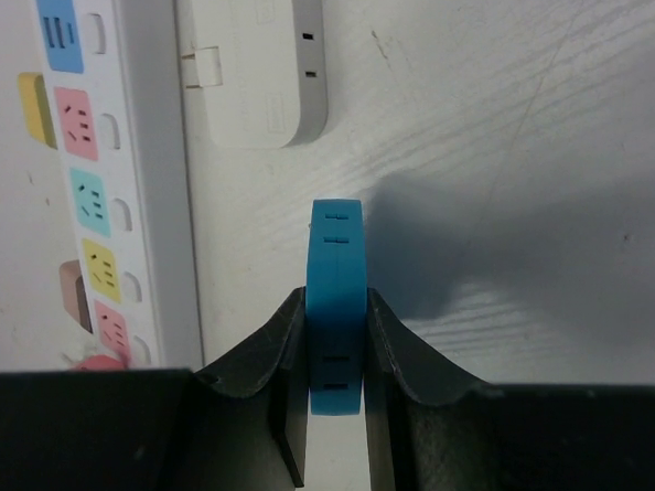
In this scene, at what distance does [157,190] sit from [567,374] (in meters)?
0.19

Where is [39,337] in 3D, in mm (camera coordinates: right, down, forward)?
(-307, 97, 466)

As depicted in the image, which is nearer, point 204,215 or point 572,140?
point 572,140

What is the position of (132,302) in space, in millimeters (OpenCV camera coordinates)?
(-108, 32, 244)

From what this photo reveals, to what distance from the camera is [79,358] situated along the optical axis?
1.347 ft

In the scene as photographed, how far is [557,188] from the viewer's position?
0.411ft

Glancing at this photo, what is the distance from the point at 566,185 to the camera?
0.406 ft

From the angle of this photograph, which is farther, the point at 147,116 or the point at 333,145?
the point at 147,116

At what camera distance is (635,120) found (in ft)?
0.36

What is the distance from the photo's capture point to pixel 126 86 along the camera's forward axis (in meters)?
0.19

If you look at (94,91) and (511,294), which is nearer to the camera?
(511,294)

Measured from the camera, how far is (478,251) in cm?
14.6

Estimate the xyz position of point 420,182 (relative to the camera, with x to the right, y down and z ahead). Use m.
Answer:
(0.033, -0.022, 0.151)

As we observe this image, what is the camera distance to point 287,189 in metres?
0.19

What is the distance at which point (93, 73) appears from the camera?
19.9cm

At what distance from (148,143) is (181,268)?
0.07 m

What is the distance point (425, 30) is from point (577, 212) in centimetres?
7.3

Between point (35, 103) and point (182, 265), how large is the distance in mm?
123

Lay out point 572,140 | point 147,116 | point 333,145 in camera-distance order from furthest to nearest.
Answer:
point 147,116
point 333,145
point 572,140

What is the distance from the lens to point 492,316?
0.15m

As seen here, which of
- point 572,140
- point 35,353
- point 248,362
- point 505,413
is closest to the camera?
point 505,413

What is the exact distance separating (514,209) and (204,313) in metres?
0.19

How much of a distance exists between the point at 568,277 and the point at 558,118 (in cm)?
4.8
